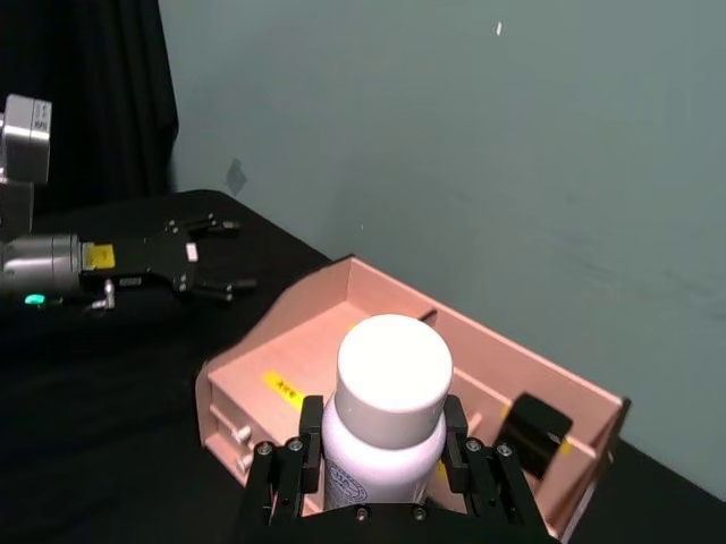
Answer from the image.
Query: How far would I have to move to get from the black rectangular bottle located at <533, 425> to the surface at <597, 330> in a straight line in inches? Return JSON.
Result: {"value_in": 9.6}
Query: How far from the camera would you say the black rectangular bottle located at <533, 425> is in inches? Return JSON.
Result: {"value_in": 11.1}
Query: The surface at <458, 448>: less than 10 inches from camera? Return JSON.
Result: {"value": true}
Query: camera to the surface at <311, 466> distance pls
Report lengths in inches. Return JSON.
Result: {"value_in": 5.4}
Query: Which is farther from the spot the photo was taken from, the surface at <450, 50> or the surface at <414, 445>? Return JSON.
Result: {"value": "surface at <450, 50>"}
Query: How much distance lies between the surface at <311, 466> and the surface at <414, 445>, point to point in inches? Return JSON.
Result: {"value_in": 1.3}
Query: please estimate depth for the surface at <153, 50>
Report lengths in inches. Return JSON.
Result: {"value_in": 35.1}
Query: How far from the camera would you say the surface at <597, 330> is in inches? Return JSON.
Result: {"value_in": 18.8}
